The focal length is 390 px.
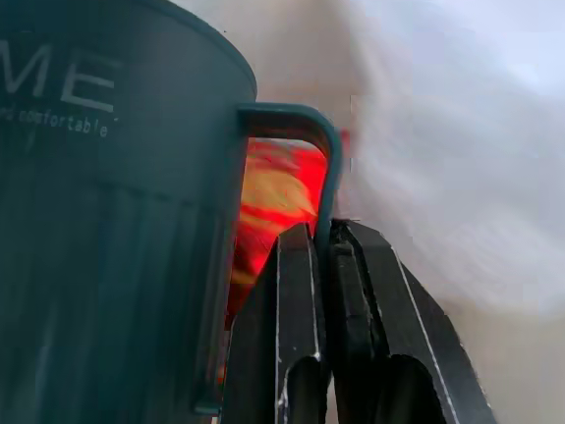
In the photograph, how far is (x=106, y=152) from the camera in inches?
3.09

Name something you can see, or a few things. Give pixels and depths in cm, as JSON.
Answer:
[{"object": "dark-green mug", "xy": [101, 216], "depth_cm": 7.7}]

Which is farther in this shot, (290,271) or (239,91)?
(239,91)

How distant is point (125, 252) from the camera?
7.8cm

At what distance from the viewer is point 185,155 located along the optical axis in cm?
8.8

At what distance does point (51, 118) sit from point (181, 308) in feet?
0.15

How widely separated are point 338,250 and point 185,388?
4.7 centimetres

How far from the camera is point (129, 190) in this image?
8.0cm

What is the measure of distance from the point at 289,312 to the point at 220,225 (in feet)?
0.13

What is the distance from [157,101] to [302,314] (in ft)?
0.18

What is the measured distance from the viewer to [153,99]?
0.274ft

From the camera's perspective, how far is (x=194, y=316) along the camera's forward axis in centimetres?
8.8

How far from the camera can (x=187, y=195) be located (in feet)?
0.29

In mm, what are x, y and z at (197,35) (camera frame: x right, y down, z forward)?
(-21, -42, 92)

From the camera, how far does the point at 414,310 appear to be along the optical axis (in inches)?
2.51

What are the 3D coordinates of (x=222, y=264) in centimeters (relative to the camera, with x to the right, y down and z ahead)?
(-1.5, 1.3, 9.8)
